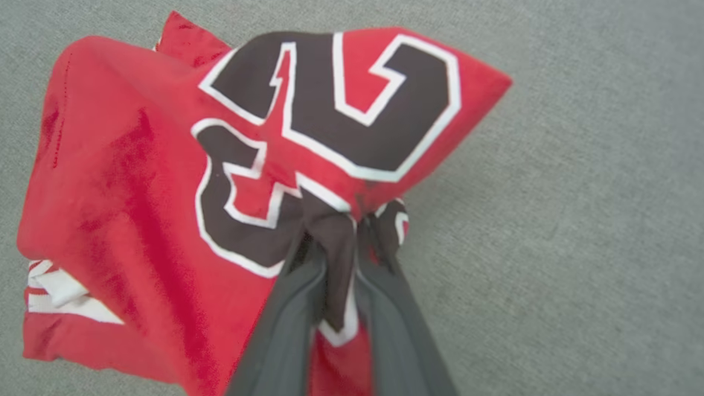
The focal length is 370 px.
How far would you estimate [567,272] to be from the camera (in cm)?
17.8

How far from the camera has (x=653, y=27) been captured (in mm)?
237

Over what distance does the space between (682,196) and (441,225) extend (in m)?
0.13

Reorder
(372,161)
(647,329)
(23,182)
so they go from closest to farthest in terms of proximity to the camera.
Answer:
(372,161)
(647,329)
(23,182)

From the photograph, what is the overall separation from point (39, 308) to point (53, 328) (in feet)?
0.04

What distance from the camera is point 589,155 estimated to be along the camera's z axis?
0.20 meters

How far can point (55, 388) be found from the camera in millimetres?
177

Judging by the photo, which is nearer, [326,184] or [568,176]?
[326,184]

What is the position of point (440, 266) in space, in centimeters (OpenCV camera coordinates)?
(4.3, 3.3, 17.9)

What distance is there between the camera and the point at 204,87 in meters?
0.11

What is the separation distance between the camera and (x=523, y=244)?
7.18 inches

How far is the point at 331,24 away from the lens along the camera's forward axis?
230mm

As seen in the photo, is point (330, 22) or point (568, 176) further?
point (330, 22)

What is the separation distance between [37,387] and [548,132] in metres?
0.31

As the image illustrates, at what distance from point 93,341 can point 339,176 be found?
0.554ft

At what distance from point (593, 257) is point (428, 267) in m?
0.08

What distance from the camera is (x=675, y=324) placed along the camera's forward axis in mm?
171

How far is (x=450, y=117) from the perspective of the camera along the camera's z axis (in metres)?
0.09

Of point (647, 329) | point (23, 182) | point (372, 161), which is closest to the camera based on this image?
point (372, 161)

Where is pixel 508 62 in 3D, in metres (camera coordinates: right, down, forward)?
(0.093, -0.081, 0.219)

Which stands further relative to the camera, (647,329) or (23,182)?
(23,182)

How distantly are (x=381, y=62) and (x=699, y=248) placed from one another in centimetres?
19.9

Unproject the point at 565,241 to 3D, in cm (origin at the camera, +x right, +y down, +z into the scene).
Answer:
(10.6, 2.1, 18.3)
